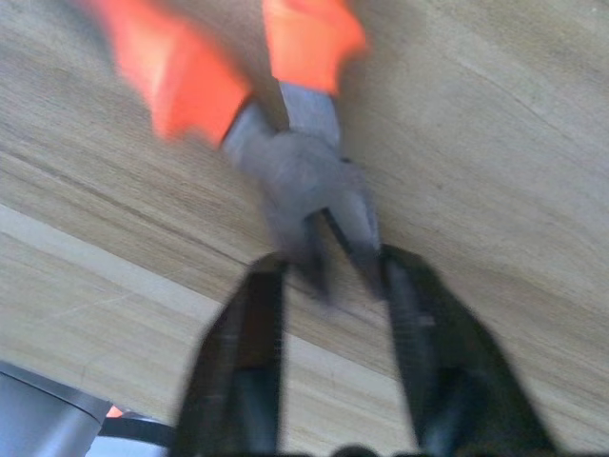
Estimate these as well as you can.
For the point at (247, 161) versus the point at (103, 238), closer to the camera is the point at (247, 161).
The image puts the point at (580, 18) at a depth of 3.3 inches.
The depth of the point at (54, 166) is 4.0 inches.
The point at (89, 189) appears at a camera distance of 4.1 inches.
